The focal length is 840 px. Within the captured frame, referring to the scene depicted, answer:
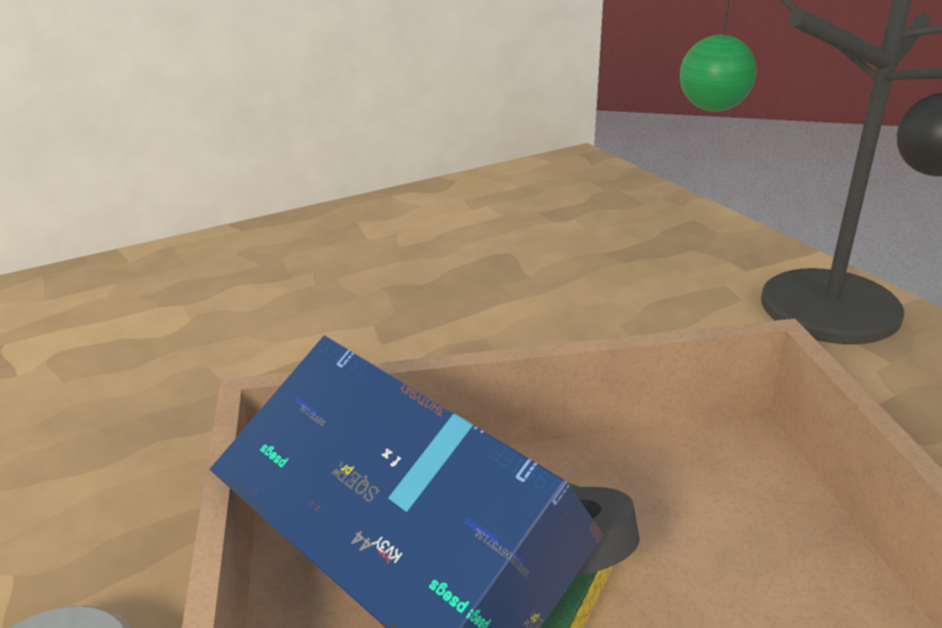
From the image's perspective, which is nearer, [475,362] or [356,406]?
[356,406]

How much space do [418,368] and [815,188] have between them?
8.231 ft

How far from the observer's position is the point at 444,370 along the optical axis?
55.4 cm

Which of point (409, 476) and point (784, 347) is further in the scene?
point (784, 347)

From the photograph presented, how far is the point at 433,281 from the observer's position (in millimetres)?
814

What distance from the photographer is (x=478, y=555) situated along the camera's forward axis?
35.9cm

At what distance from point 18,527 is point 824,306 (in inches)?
25.46

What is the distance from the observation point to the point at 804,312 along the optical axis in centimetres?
72.5

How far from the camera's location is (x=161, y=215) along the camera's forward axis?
89.7 cm

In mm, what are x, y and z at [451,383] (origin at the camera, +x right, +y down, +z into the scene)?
(-13, 46, 561)

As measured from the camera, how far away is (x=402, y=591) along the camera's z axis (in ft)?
1.190

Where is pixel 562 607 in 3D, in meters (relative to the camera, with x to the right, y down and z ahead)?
(0.047, 0.152, 0.433)

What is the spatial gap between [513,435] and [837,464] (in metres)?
0.212

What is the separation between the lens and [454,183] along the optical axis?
3.377 feet

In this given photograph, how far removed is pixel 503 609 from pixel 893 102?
134.22 inches

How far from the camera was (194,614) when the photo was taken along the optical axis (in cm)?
38.4

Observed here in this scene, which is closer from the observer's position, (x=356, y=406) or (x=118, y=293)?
(x=356, y=406)
